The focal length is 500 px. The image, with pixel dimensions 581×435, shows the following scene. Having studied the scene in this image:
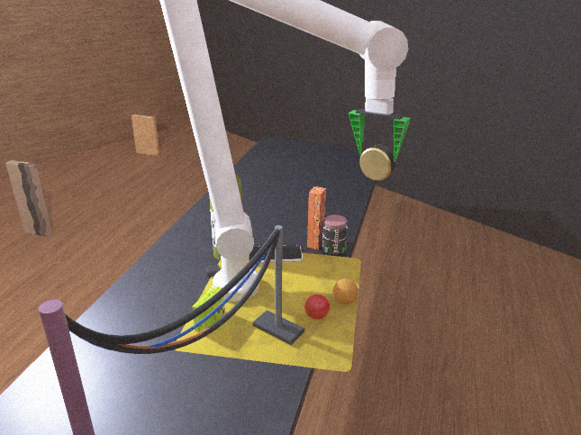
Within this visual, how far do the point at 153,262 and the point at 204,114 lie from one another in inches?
21.69

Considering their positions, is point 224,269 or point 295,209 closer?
point 224,269

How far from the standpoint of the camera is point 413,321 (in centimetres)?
254.7

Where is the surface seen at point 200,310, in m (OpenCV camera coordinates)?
(-0.163, 0.168, 0.919)

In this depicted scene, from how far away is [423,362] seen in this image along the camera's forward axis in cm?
229.7

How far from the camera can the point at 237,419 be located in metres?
0.979

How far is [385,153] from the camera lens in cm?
118.2

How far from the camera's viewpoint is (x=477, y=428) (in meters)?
1.988

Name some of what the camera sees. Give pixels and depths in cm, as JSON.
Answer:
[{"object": "box", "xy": [316, 217], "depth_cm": 145.6}, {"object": "can", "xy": [377, 162], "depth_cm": 120.0}, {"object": "jar", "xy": [334, 234], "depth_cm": 144.1}]

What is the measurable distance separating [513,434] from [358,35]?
1.718 meters

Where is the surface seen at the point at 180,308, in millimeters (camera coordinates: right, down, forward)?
(-273, 226, 1267)

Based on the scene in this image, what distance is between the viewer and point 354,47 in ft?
3.468

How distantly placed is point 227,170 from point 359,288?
1.797 meters

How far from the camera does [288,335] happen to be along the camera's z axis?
116.0 centimetres

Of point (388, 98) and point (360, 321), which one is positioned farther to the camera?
point (360, 321)

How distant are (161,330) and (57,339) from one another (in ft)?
0.654

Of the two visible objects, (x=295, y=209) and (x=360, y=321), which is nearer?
(x=295, y=209)

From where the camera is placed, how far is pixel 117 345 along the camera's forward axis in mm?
777
